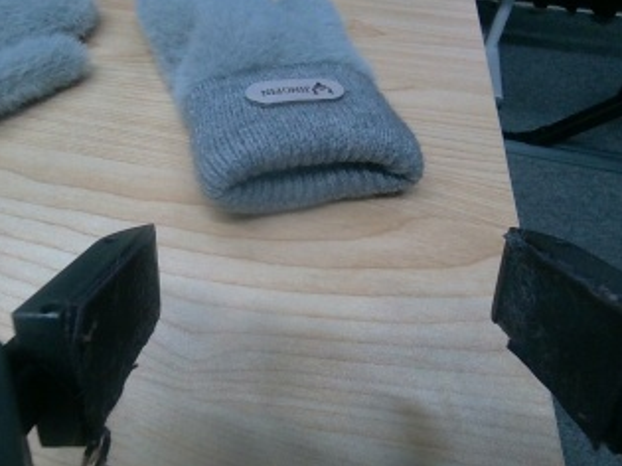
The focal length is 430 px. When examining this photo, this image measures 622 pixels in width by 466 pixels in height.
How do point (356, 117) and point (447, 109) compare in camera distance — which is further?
point (447, 109)

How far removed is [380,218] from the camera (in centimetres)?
16.7

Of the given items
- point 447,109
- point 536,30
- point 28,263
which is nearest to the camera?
point 28,263

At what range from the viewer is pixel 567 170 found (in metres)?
1.14

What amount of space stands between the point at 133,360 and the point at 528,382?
0.359ft

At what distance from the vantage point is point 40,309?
0.192 feet

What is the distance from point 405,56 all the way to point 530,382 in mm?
195

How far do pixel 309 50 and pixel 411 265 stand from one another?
106 mm

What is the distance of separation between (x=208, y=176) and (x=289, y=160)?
0.03 meters

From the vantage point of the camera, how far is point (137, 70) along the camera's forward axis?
0.23 meters

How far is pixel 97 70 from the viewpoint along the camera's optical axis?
22.5cm

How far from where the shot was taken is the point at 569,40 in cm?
165.4

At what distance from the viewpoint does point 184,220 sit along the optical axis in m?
0.16

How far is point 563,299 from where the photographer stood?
77 millimetres

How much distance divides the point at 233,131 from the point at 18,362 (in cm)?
10.0

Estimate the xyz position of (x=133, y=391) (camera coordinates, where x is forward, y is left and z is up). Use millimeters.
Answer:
(116, 49, -44)

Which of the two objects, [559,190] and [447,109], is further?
[559,190]

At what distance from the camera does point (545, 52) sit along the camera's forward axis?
157.2 centimetres

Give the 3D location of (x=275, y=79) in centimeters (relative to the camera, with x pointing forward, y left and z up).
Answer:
(16.5, 1.4, 5.9)

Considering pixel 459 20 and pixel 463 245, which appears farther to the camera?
pixel 459 20

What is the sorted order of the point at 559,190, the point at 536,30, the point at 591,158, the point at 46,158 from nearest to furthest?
the point at 46,158, the point at 559,190, the point at 591,158, the point at 536,30

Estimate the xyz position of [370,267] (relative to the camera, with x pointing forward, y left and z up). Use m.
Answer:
(0.151, -0.020, -0.012)

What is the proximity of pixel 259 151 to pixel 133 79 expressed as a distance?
12.5 cm
